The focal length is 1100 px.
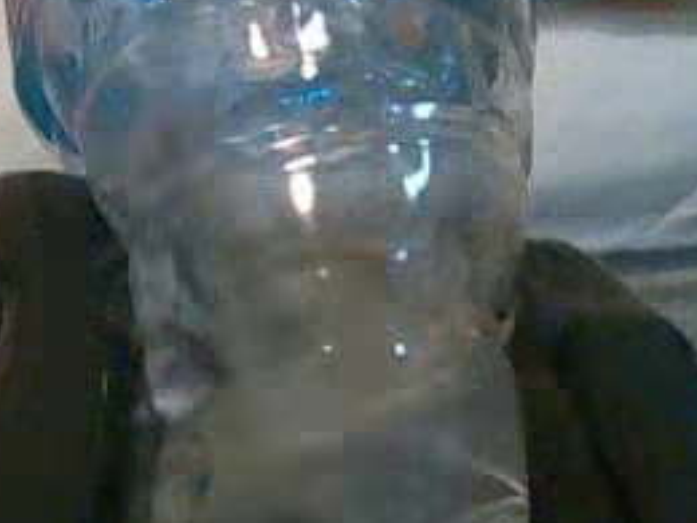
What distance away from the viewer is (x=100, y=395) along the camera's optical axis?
6.9 centimetres

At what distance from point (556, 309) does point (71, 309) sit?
35mm

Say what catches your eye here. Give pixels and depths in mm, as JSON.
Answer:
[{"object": "bottle", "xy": [280, 202], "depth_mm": 81}]

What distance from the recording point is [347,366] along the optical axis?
0.262 feet

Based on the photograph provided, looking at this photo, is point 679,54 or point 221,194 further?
point 679,54

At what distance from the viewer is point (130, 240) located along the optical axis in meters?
0.086

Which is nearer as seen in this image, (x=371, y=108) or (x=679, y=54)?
(x=371, y=108)

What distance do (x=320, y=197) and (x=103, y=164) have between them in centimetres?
2.0

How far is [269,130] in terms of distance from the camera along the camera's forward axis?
84 mm

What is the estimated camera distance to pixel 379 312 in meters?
0.081

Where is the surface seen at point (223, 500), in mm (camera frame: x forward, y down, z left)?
(81, 17, 9)

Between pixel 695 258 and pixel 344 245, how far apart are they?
17.70 inches

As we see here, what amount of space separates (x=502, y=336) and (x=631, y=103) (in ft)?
1.470

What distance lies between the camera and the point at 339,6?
89 mm

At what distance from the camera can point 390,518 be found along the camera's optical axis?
80mm

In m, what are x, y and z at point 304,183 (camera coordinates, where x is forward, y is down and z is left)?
(0.082, -0.006, 0.003)

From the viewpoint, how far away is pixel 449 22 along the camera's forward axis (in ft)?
0.309
